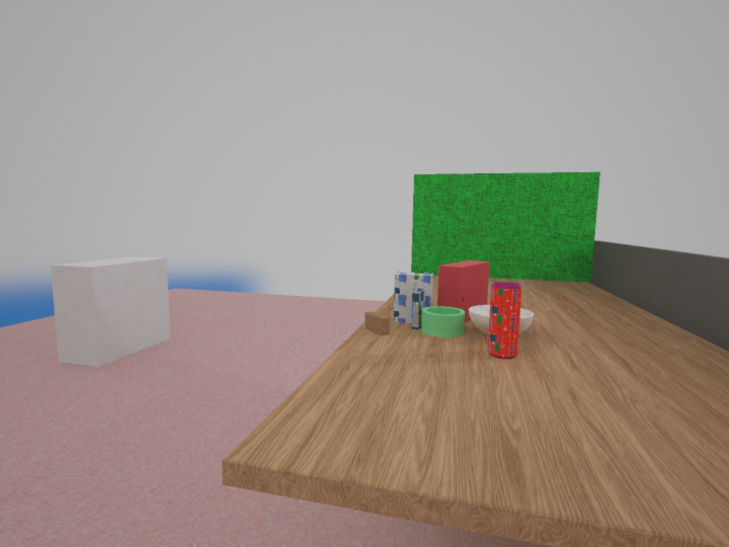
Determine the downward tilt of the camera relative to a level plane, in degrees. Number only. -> 7
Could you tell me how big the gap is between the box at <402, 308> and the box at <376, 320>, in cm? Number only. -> 7.3
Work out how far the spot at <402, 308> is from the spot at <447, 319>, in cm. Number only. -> 14.7
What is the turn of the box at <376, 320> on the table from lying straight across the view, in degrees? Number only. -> 58
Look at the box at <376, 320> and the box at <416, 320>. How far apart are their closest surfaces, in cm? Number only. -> 7.2
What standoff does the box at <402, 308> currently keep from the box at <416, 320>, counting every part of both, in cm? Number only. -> 1.3
